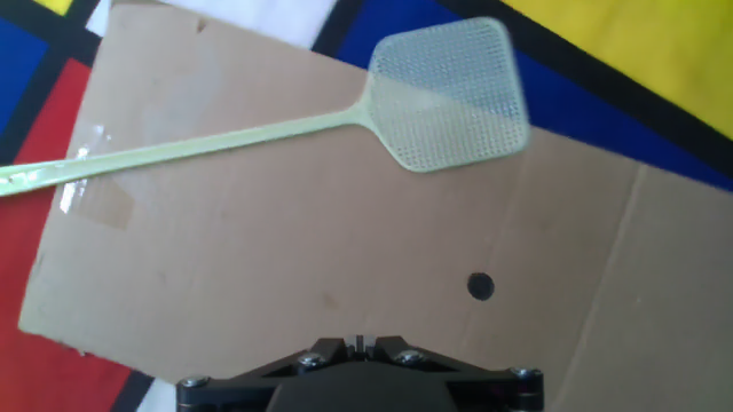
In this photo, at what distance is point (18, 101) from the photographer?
424mm

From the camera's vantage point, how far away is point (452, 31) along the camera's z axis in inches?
16.14

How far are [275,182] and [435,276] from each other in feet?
0.488

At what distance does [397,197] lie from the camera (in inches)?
16.22

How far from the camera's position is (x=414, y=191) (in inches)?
16.21

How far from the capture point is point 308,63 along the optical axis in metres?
0.412

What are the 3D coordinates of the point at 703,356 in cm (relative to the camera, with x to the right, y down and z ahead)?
(26.5, 12.3, 41.1)

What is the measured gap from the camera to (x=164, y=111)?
0.415 m

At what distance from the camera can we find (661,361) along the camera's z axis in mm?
412

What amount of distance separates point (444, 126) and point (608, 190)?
138 millimetres

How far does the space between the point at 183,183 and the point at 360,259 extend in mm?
154

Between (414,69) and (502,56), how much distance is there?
2.76 inches

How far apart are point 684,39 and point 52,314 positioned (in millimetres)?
552

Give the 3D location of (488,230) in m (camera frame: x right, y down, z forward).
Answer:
(0.094, 0.023, 0.411)

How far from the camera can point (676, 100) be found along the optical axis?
408 mm

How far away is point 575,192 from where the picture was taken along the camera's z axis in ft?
1.343

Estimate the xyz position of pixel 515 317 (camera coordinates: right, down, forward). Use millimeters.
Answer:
(116, 93, 413)

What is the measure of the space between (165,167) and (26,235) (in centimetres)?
13.0
